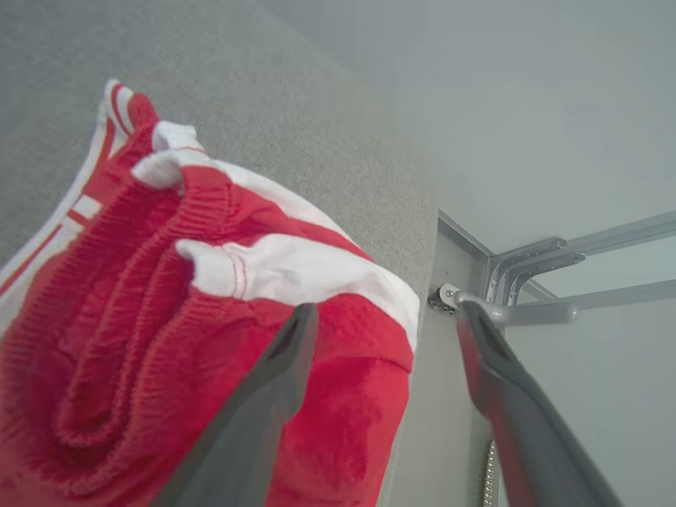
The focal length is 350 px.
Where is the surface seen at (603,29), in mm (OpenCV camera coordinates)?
(298, -255, 366)

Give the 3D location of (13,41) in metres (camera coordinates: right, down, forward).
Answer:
(-0.136, -0.089, 0.161)

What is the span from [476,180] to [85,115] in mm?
583

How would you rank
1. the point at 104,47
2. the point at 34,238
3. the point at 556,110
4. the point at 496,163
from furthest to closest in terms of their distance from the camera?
the point at 496,163
the point at 556,110
the point at 104,47
the point at 34,238

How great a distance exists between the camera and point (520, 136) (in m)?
0.514

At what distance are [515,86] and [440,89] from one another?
0.348ft

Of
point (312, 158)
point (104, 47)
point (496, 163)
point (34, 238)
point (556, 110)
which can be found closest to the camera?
point (34, 238)

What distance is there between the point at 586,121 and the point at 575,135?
1.01 inches

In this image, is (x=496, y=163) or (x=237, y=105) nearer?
(x=237, y=105)

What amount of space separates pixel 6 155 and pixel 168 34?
0.331 ft

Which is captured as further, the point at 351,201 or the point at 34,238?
the point at 351,201

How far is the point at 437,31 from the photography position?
1.485ft

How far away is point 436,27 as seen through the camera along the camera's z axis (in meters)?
0.450

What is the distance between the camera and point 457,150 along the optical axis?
1.922ft

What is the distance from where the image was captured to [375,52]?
51.3 centimetres

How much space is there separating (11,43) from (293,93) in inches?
5.23

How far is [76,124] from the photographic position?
164 millimetres

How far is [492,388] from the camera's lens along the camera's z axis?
0.070 m

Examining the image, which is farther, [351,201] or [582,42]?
[582,42]

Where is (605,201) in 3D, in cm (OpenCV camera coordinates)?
(44.3, -8.9, 52.7)

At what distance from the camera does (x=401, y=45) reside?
1.600 feet

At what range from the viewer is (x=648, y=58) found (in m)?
0.363

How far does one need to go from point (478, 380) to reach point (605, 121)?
1.750 ft
